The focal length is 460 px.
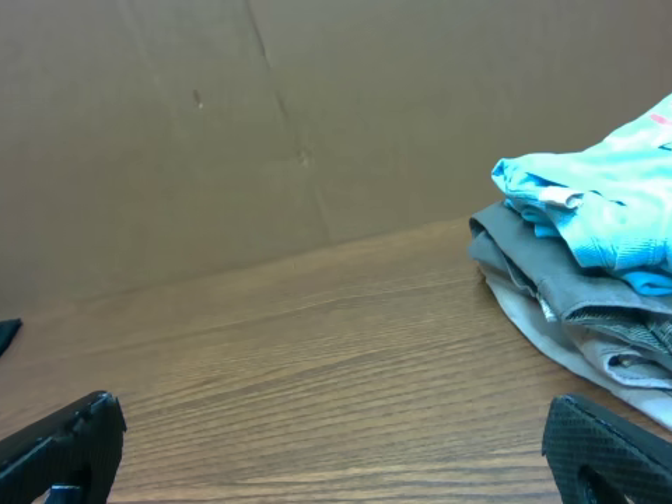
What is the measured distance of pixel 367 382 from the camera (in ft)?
1.250

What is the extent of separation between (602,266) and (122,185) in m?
0.588

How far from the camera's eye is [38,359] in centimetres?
59.8

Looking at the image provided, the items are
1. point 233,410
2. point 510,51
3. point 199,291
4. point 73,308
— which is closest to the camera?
point 233,410

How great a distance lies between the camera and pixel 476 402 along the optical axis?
329 mm

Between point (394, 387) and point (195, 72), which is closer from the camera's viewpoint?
point (394, 387)

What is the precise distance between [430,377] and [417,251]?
0.225 meters

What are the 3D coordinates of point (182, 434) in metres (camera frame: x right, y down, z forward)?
(-0.131, 0.156, 0.387)

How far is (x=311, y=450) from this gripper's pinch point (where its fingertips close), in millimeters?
264

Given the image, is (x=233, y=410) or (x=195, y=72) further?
(x=195, y=72)

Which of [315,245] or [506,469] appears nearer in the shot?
[506,469]

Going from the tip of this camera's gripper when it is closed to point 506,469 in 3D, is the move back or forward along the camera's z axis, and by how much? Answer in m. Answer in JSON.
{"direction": "forward", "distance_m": 0.182}

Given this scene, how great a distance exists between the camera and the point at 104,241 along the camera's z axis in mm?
674

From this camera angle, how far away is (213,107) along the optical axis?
0.567 m

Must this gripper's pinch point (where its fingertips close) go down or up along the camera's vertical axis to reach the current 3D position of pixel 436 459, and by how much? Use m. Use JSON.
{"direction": "down", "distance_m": 0.102}

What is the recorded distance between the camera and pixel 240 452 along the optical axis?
13.79 inches

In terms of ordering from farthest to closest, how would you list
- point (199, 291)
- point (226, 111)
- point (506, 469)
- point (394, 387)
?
point (199, 291) > point (226, 111) > point (394, 387) > point (506, 469)

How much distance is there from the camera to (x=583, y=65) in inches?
20.37

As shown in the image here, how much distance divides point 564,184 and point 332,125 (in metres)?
0.315

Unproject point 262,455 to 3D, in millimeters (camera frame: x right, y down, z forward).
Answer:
(-55, 153, 341)

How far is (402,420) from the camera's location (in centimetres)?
33.4

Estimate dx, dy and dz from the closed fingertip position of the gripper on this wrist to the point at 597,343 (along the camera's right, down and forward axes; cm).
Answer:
(15.9, 2.1, 18.0)

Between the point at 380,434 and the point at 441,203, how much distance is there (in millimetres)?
359

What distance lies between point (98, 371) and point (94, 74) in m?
0.360

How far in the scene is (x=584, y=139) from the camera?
556 mm

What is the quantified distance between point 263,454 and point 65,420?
293 mm

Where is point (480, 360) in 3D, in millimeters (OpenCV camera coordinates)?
(117, 87, 365)
